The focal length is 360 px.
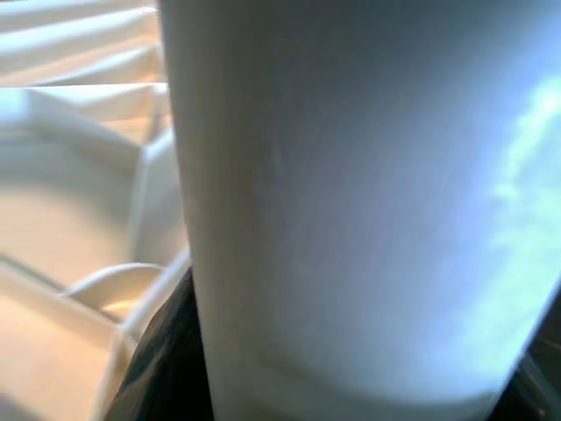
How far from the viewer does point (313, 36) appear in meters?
0.04

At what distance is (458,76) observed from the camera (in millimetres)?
42

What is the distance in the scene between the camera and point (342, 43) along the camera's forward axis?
0.04 m

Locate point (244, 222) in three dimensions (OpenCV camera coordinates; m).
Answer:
(-0.006, 0.002, 0.054)

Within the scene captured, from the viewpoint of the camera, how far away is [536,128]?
0.145ft

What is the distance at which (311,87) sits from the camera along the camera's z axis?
1.76 inches

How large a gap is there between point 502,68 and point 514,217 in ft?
0.07

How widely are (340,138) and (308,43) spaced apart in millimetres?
12

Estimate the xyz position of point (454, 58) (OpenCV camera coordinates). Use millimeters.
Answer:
(21, -18, 42)

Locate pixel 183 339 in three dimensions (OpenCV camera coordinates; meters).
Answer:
(-0.017, 0.023, 0.061)

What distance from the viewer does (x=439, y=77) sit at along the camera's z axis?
0.04m

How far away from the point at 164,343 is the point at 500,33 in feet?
0.21

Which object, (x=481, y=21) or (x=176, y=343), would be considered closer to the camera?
(x=481, y=21)

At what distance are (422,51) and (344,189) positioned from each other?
0.75 inches

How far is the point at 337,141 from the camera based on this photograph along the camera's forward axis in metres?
0.05

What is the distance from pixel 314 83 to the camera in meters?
0.04

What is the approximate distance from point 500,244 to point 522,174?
1.0 cm

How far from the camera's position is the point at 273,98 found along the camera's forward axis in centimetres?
4.6

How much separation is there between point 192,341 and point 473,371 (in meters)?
0.05
